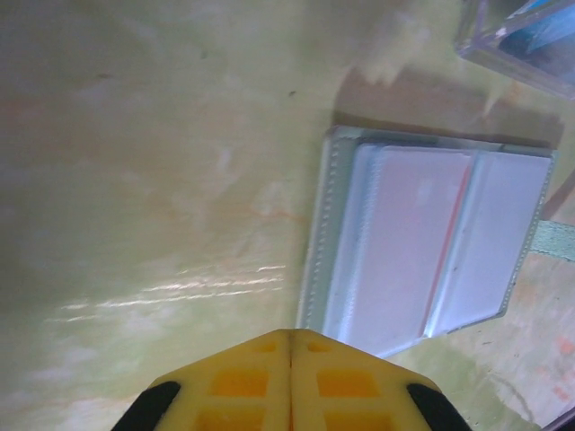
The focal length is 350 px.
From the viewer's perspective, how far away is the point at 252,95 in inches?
3.99

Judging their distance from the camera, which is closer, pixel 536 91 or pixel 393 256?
pixel 393 256

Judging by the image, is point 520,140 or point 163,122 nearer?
point 163,122

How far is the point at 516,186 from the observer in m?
0.174

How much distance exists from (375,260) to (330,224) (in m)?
0.026

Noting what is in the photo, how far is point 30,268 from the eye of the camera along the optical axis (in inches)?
3.43

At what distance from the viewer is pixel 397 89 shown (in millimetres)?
127

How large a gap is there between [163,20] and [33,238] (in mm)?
62

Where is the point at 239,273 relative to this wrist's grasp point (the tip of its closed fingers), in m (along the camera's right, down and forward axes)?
(-0.017, -0.010, 0.024)

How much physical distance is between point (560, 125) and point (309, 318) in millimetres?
177

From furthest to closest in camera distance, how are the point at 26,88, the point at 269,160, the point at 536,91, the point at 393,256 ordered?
the point at 536,91, the point at 393,256, the point at 269,160, the point at 26,88

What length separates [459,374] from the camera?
23.3cm

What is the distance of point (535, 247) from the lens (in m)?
0.216

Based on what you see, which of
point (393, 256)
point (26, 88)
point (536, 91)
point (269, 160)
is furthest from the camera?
point (536, 91)

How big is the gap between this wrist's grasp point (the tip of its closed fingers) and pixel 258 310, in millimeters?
35

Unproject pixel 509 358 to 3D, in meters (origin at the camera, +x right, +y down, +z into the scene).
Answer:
(0.171, 0.110, 0.269)

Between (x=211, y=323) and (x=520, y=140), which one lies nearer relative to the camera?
(x=211, y=323)

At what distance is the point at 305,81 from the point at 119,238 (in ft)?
0.233

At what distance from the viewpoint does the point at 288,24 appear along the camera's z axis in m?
0.100

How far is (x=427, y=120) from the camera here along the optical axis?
0.459ft

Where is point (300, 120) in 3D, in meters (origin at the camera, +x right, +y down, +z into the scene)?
(0.004, -0.030, 0.112)

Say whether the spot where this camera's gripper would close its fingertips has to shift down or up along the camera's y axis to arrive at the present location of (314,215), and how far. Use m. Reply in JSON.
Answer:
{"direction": "up", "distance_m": 0.030}

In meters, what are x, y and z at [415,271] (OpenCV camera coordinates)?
(0.055, 0.024, 0.151)

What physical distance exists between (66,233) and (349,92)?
0.093 meters

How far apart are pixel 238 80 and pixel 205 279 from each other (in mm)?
61

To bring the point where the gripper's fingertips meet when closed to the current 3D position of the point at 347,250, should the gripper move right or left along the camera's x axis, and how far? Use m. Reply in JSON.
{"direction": "right", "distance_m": 0.021}

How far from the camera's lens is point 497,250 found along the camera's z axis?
18.5 centimetres
